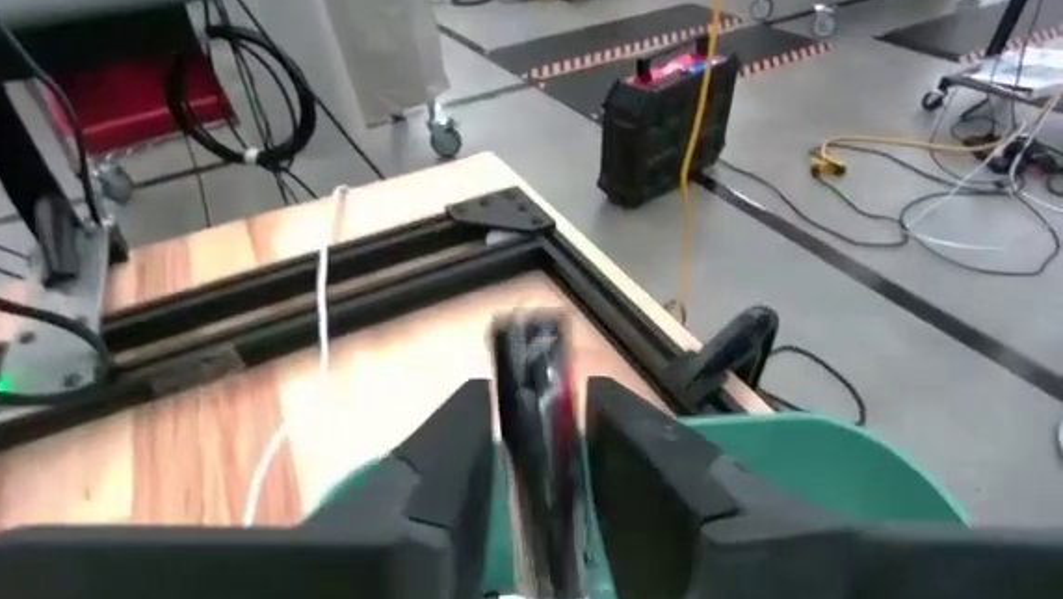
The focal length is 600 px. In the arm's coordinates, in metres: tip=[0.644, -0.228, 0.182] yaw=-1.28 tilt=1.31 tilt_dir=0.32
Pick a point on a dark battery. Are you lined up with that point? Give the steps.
Dark battery: at (536, 367)
Where the gripper would land, going straight down: (534, 403)
Gap right in the picture ≈ 0.001 m
Gap up in the picture ≈ -0.004 m
Picture right, in the arm's axes = (cos(yaw), sin(yaw)) = (cos(-1.28), sin(-1.28)) = (0.287, -0.958)
Picture up, in the arm's axes = (-sin(yaw), cos(yaw)) = (0.958, 0.287)
Move = gap right × picture right + gap up × picture up = 0.001 × (0.287, -0.958) + (-0.004) × (0.958, 0.287) = (-0.004, -0.002) m
Goal = tip + move = (0.644, -0.228) + (-0.004, -0.002) = (0.640, -0.230) m
Length of the move = √((-0.004)² + (-0.002)²) = 0.004 m
Lined up (within 0.02 m)? 0.004 < 0.02, so yes
